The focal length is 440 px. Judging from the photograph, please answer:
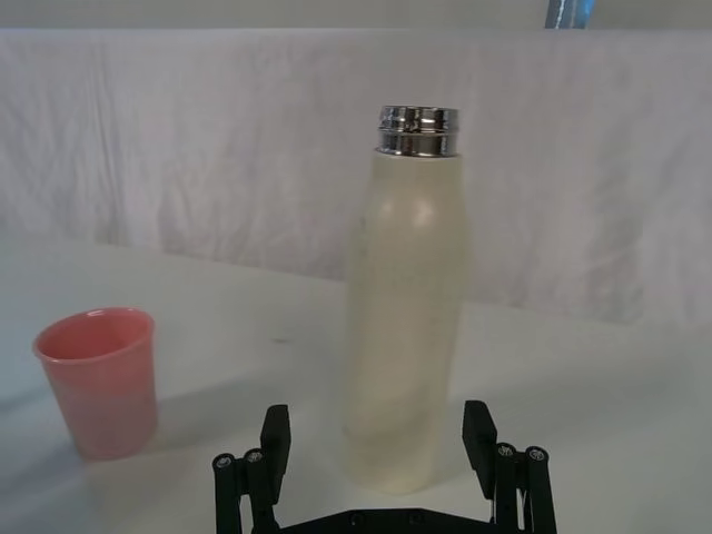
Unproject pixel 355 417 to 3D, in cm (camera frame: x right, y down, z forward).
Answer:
(-0.3, 8.4, 25.5)

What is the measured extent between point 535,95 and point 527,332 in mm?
267

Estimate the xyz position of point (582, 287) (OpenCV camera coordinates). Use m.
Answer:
(0.280, 0.017, 0.549)

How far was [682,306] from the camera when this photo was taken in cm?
52.6

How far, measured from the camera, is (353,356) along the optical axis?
0.242 metres

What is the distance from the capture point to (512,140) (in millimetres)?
514

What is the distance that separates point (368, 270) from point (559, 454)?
8.14 inches

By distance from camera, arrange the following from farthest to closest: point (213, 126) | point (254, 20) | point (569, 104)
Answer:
point (254, 20), point (213, 126), point (569, 104)

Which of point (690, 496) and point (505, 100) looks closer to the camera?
point (690, 496)

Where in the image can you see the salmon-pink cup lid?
(98, 382)

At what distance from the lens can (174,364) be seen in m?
0.392

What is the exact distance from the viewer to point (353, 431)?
26.2 cm

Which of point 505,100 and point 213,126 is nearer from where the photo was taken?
point 505,100

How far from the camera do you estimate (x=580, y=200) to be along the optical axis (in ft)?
1.695

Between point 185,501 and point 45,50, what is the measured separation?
73.0cm

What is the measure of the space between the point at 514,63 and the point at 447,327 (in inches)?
15.24

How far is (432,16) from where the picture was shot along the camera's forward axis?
2.381 ft

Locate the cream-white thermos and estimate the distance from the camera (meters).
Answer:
[406, 323], 0.224 meters

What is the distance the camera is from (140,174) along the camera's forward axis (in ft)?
2.262
